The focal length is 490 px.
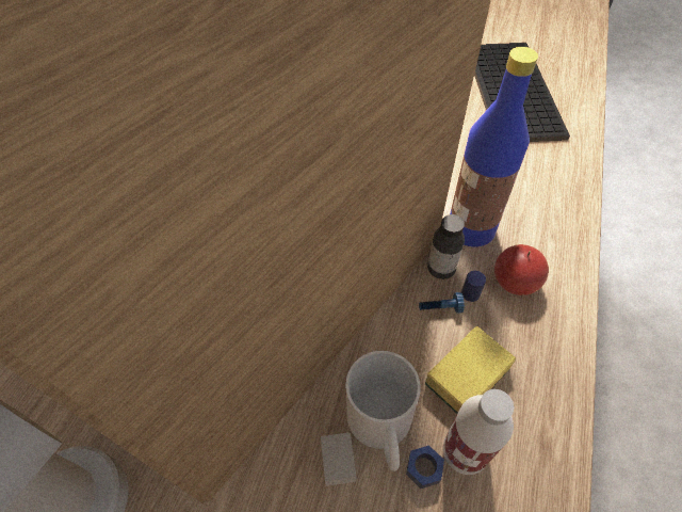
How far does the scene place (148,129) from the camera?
0.769ft

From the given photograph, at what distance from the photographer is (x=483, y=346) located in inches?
24.76

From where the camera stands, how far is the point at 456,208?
0.73 m

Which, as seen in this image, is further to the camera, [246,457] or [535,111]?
[535,111]

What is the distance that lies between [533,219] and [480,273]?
0.587 ft

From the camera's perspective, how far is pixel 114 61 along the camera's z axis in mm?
204

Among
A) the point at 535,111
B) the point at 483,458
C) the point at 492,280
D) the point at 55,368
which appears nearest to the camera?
the point at 55,368

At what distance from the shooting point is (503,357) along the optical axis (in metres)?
0.62

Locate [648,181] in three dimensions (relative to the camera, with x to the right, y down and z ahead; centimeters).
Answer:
(126.7, -30.5, 203.2)

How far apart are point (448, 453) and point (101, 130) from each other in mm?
503

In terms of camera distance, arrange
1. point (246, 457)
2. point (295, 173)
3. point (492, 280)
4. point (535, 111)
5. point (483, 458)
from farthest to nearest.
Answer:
1. point (535, 111)
2. point (492, 280)
3. point (246, 457)
4. point (483, 458)
5. point (295, 173)

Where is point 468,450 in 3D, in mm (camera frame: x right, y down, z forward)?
(131, 199, 505)

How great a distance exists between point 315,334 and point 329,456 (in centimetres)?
14.1

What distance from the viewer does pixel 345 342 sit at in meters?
0.66

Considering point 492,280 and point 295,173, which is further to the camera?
point 492,280

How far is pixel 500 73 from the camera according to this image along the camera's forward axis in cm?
99.8

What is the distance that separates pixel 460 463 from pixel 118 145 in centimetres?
48.6

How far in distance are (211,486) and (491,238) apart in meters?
0.52

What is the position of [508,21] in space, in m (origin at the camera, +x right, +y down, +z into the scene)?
(0.386, -0.538, 1.134)

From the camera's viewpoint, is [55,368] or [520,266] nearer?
[55,368]

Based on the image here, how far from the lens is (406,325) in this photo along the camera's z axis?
686 millimetres

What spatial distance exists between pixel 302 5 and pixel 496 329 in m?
0.53

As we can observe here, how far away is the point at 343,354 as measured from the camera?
0.66 m
